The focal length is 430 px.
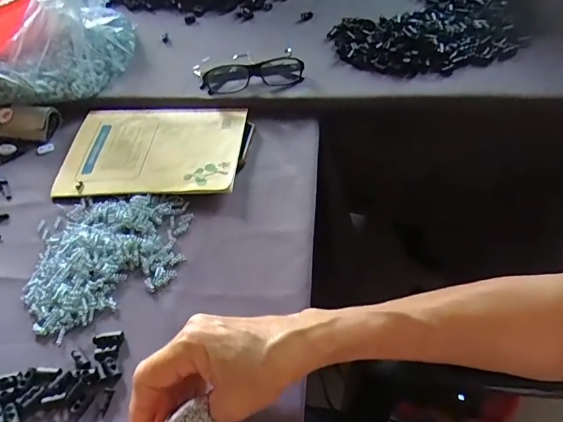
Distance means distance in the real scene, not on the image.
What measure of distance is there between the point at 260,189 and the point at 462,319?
0.249 m

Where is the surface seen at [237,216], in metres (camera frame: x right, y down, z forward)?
(-0.046, 0.005, 0.450)

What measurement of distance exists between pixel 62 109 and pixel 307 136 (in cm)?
33.1

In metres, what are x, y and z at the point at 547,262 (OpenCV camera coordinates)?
(0.447, 0.087, 0.731)

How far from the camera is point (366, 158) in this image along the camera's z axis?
25.12 inches

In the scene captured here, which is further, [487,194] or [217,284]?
[487,194]

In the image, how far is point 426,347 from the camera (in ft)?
1.010

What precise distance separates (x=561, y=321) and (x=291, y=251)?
0.219 m

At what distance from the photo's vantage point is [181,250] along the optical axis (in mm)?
426

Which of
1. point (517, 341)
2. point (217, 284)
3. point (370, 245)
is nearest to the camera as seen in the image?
point (517, 341)

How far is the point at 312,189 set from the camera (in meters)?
0.472

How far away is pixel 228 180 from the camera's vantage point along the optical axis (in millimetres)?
461

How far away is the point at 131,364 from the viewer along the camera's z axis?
349 mm

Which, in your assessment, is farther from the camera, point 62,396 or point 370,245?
point 370,245

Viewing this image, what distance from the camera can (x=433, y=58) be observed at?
1.855 feet

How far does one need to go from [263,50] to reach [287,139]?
0.195 meters

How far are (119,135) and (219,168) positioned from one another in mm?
148

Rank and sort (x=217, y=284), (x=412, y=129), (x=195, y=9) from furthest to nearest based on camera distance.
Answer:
(x=195, y=9)
(x=412, y=129)
(x=217, y=284)

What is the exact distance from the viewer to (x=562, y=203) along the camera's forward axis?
642mm

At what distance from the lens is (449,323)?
302 millimetres

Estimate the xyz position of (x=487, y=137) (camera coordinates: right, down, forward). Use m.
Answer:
(0.270, -0.097, 0.571)

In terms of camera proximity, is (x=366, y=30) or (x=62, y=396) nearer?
(x=62, y=396)

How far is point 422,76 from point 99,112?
0.425m
